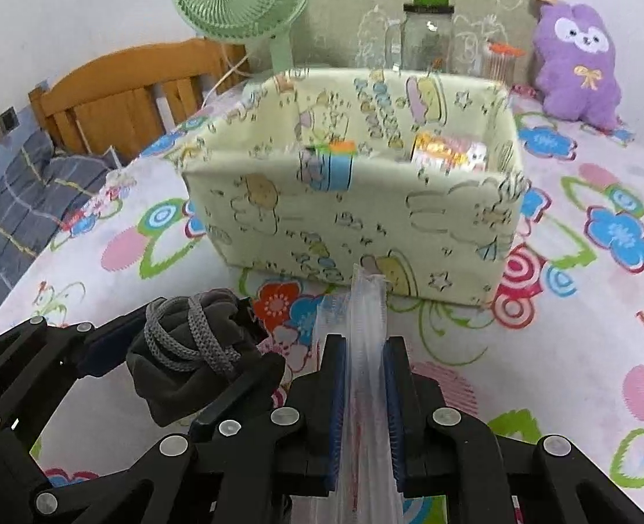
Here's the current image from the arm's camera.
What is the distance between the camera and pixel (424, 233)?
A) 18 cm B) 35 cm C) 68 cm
A) 18 cm
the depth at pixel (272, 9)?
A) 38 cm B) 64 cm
A) 38 cm
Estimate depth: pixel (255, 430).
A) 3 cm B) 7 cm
B) 7 cm
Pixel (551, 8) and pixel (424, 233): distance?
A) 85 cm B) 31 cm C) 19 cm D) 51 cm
D) 51 cm
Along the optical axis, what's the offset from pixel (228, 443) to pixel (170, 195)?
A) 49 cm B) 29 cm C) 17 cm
B) 29 cm
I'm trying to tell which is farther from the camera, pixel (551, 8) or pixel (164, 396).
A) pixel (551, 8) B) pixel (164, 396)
A) pixel (551, 8)
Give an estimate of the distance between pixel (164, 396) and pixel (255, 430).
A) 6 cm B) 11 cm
A) 6 cm
